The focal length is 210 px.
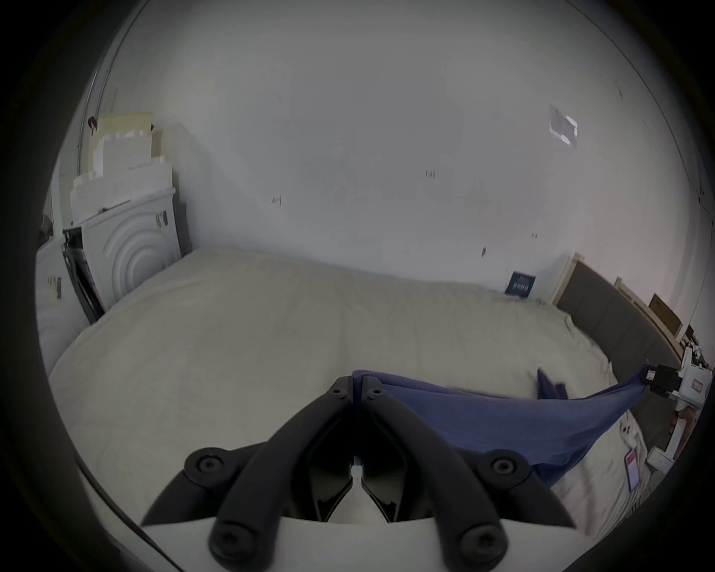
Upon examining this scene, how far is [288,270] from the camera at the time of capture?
828 millimetres

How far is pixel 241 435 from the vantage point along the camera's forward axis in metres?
0.278

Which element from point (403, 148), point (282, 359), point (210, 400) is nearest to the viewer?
point (210, 400)

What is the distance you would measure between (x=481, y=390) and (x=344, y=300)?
19.39 inches

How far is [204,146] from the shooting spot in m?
0.735

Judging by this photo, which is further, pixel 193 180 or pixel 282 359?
pixel 193 180

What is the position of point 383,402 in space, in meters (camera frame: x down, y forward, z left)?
(0.050, 0.082, -0.011)

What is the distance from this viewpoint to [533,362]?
49.8 cm

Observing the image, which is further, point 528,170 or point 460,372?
point 528,170

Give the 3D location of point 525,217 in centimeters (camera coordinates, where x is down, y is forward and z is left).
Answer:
(-33.2, 76.8, -80.3)

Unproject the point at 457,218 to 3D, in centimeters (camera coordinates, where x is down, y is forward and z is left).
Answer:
(-29.8, 82.8, -43.6)

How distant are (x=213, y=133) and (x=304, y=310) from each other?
1009 mm

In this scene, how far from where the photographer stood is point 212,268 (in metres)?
0.747

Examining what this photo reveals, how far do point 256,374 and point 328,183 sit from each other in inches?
29.83

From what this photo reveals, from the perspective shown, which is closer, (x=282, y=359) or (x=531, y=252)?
(x=282, y=359)

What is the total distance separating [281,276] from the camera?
78.1 cm

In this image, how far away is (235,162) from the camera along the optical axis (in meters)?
0.782

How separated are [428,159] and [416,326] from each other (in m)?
0.653

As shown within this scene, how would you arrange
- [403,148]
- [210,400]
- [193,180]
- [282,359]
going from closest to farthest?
1. [210,400]
2. [282,359]
3. [403,148]
4. [193,180]

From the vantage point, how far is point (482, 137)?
2.081 ft

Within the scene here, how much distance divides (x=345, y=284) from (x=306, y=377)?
1.436ft

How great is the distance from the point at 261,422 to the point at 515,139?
1285 millimetres

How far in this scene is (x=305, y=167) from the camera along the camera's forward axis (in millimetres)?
788
